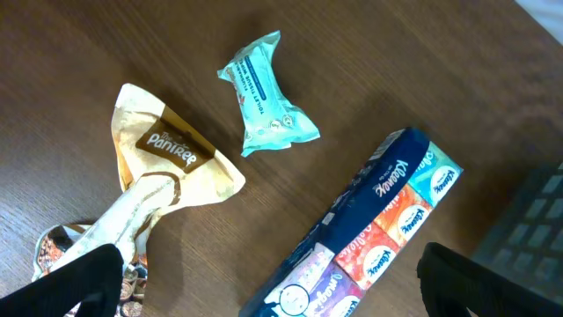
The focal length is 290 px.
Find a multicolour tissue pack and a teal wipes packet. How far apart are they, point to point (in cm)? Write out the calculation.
Multicolour tissue pack: pixel (343, 255), depth ~ 26.7 cm
Teal wipes packet: pixel (278, 126), depth ~ 28.4 cm
Difference in the image plane ~ 13.7 cm
Depth difference = 28.4 - 26.7 = 1.7 cm
Total distance = sqrt(difference in the image plane**2 + depth difference**2) = sqrt(13.7**2 + 1.7**2) = 13.8 cm
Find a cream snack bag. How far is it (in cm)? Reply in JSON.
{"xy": [179, 175], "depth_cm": 27.1}
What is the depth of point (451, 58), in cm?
37.4
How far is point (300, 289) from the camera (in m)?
0.257
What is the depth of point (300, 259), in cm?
27.4
